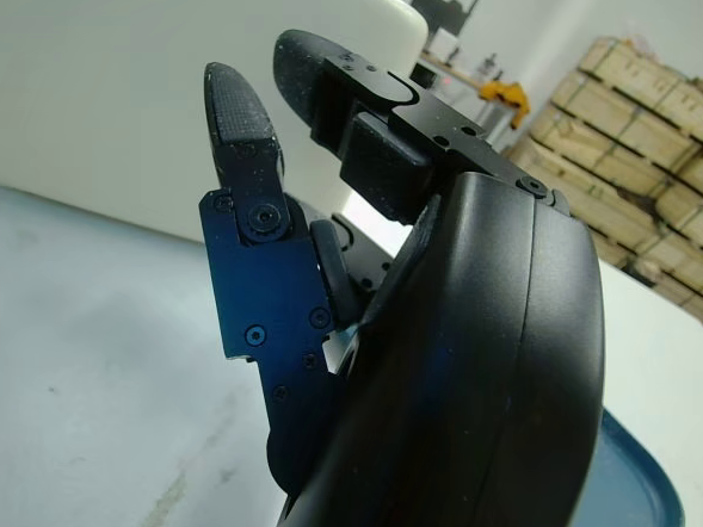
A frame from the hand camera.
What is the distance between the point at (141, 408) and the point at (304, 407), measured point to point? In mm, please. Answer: 185 millimeters
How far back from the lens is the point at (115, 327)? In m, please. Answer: 0.232 meters
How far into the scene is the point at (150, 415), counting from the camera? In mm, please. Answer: 205 millimeters
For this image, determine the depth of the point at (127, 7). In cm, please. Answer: 19.5 centimeters
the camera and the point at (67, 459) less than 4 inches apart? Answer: No
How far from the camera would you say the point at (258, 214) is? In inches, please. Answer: 3.0 inches
